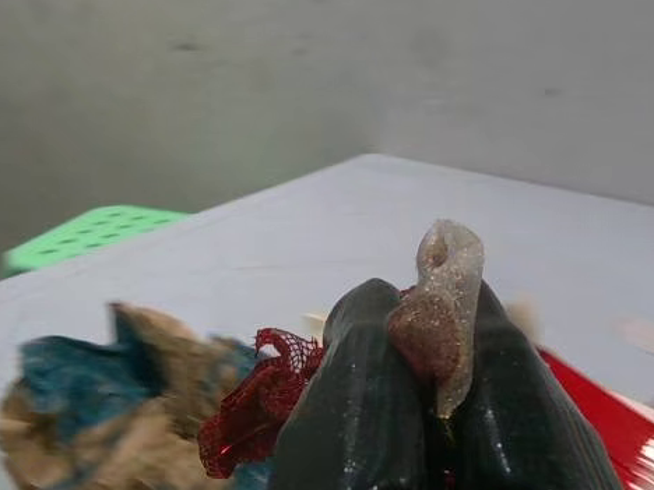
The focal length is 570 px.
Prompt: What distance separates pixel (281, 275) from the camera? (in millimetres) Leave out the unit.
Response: 418

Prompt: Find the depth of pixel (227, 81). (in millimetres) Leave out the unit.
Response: 936

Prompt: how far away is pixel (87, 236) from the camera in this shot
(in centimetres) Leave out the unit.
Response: 84.0

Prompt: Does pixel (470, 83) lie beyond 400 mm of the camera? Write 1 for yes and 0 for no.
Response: 1

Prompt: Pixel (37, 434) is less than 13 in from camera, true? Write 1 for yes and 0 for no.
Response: 1

